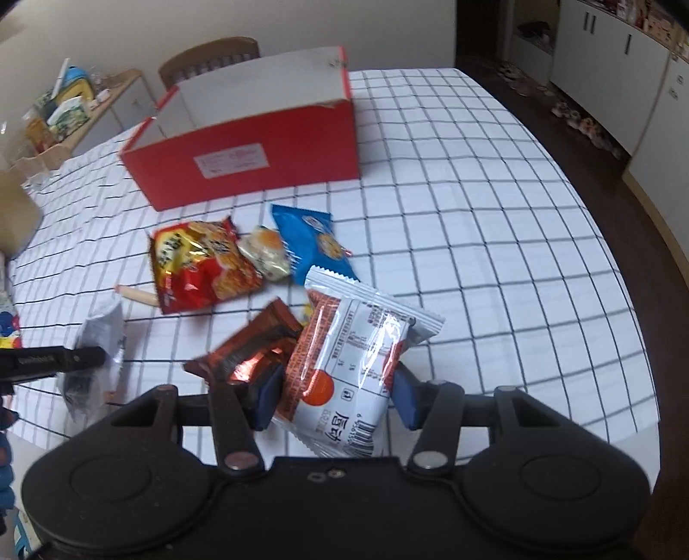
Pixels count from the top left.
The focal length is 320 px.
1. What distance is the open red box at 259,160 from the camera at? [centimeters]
approximately 32.8 centimeters
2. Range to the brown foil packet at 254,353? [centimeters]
approximately 20.7 centimeters
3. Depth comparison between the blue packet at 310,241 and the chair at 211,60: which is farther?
the chair
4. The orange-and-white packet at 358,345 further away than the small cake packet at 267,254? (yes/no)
no
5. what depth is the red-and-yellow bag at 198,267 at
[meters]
approximately 0.267 meters
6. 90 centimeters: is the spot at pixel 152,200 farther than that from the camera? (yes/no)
no
